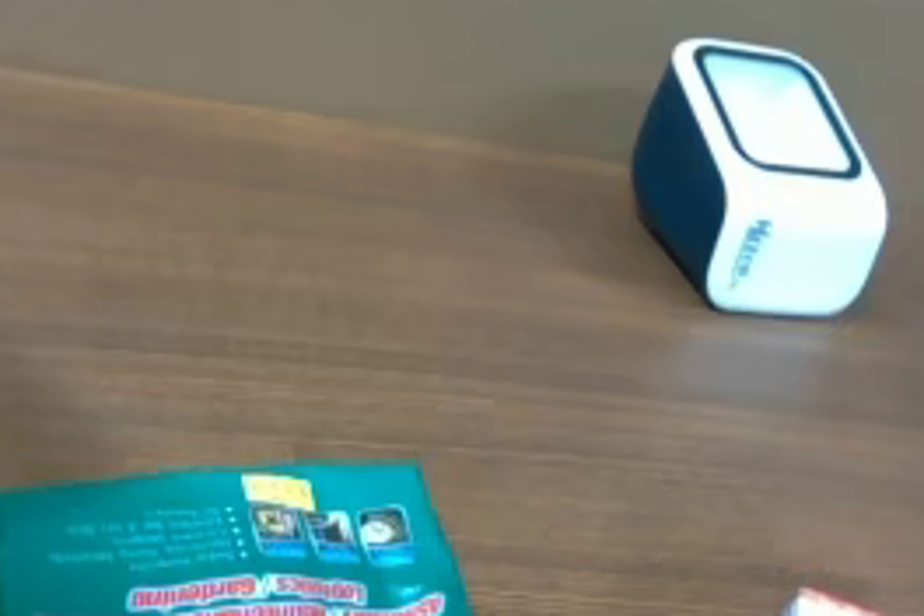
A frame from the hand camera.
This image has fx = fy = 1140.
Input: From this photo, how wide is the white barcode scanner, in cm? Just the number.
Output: 11.6
